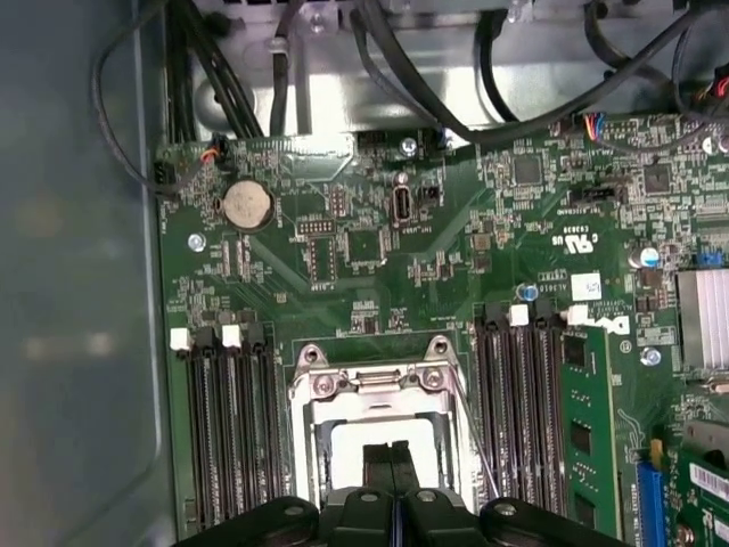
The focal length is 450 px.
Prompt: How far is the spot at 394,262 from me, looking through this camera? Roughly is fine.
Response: 20 centimetres

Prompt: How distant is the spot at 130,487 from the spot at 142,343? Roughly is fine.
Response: 5 centimetres

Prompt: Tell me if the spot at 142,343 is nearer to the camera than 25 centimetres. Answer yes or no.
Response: Yes

